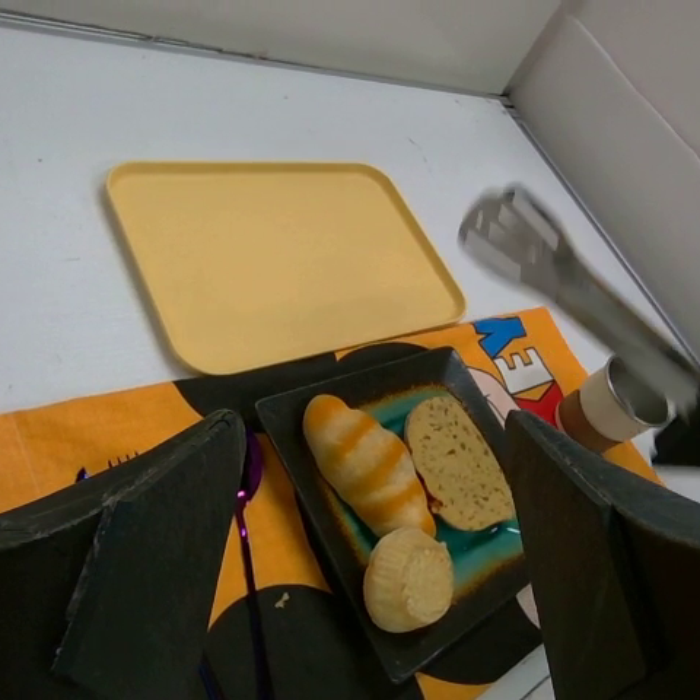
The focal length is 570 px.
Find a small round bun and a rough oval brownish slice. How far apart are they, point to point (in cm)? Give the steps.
Small round bun: pixel (407, 579), depth ≈ 34.4 cm
Rough oval brownish slice: pixel (458, 461), depth ≈ 44.8 cm
Gap across the image ≈ 6.7 cm
Depth gap = 44.8 - 34.4 = 10.4 cm
Distance = sqrt(gap across the image^2 + depth gap^2) = sqrt(6.7^2 + 10.4^2) = 12.4 cm
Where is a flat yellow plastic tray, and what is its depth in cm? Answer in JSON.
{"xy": [277, 255], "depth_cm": 51.7}
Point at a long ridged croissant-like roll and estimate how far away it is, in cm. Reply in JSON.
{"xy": [365, 461], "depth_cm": 39.3}
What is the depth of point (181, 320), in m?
0.435
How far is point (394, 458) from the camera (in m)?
0.403
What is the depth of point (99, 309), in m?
0.410
